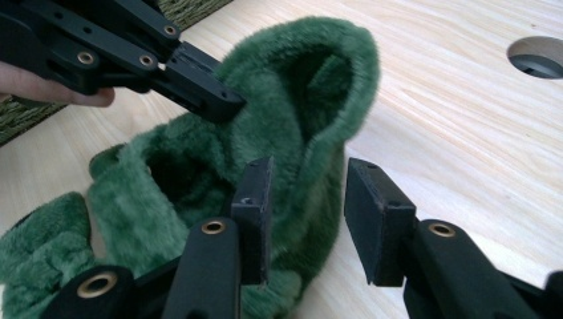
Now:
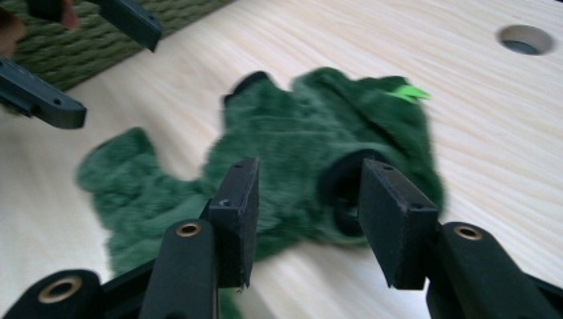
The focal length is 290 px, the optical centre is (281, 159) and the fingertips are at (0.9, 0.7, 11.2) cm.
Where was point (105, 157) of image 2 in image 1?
[19, 239]
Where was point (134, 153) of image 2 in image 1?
[57, 231]
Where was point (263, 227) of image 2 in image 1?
out of view
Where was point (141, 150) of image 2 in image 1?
[66, 226]
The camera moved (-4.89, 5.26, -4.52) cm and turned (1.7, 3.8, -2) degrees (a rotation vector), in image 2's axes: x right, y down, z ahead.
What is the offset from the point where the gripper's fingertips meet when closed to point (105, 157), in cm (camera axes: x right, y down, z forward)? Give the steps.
In image 1: (19, 239)
Lens distortion: small
Without the rotation = (19, 239) rotated by (-1.7, -3.8, 2) degrees = (-24, 244)
Parallax in x = -24 − 105 = -129 px
Pixels from centre = -24 − 281 = -305 px
Depth = (focal length × move right − pixels from centre × move ahead) / parallax = (290 × (-4.89) − (-305) × (-4.52)) / (-129) = (-1418.1 − 1378.6) / (-129) = -2796.7 / (-129) = 21.7 cm
Right of the camera = (x − centre x) × depth / focal length = (105 − 281) × 21.7 / 290 = -13.2 cm
Down from the camera = (y − centre y) × depth / focal length = (157 − 159) × 21.7 / 290 = -0.1 cm
From the fingertips = (right, down, depth) − fingertips = (-13.2, -0.1, 21.7) − (0.9, 0.7, 11.2) = (-14.1, -0.8, 10.5) cm
Between the fingers? no
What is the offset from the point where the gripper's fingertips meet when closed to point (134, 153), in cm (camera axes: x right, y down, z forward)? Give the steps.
In image 1: (57, 231)
Lens distortion: small
Without the rotation = (57, 231) rotated by (-1.7, -3.8, 2) degrees = (20, 236)
Parallax in x = 20 − 134 = -114 px
Pixels from centre = 20 − 281 = -261 px
Depth = (focal length × move right − pixels from centre × move ahead) / parallax = (290 × (-4.89) − (-261) × (-4.52)) / (-114) = (-1418.1 − 1179.72) / (-114) = -2597.82 / (-114) = 22.8 cm
Right of the camera = (x − centre x) × depth / focal length = (134 − 281) × 22.8 / 290 = -11.6 cm
Down from the camera = (y − centre y) × depth / focal length = (153 − 159) × 22.8 / 290 = -0.5 cm
From the fingertips = (right, down, depth) − fingertips = (-11.6, -0.5, 22.8) − (0.9, 0.7, 11.2) = (-12.5, -1.2, 11.6) cm
Between the fingers? no
